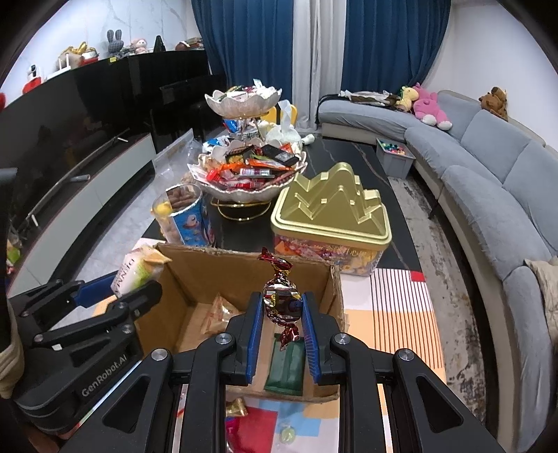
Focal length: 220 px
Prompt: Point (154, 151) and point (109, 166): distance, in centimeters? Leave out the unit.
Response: 48.5

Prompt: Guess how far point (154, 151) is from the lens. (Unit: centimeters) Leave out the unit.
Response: 137.0

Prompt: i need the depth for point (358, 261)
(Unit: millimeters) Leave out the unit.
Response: 364

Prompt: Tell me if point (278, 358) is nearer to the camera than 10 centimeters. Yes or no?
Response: no

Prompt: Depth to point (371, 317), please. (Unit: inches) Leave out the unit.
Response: 13.2

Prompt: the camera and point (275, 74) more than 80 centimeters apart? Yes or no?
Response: yes

